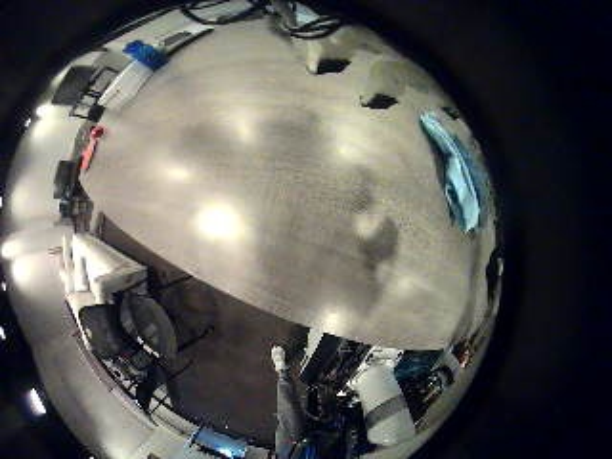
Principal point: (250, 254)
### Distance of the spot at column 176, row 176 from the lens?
around 7.4 inches

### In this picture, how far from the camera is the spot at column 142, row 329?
around 32.6 inches

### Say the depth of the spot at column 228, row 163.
around 6.5 inches

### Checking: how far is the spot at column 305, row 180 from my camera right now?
around 5.7 inches

